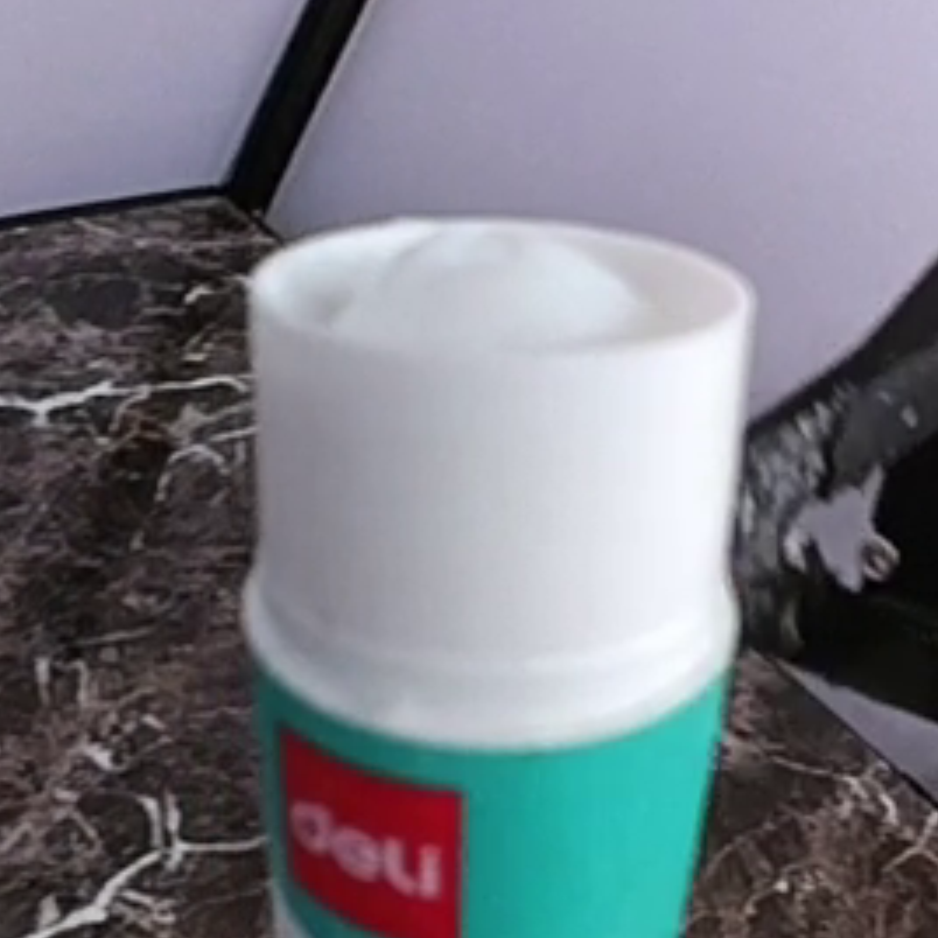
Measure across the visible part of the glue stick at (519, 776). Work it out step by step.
Actual size ≈ 2.0 cm
Opposite edges: (263, 771), (708, 781)
Size in the image = √((708 - 263)² + (781 - 771)²) = 445 px
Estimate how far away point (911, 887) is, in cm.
60.7
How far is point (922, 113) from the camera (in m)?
0.64
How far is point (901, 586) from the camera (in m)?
0.16
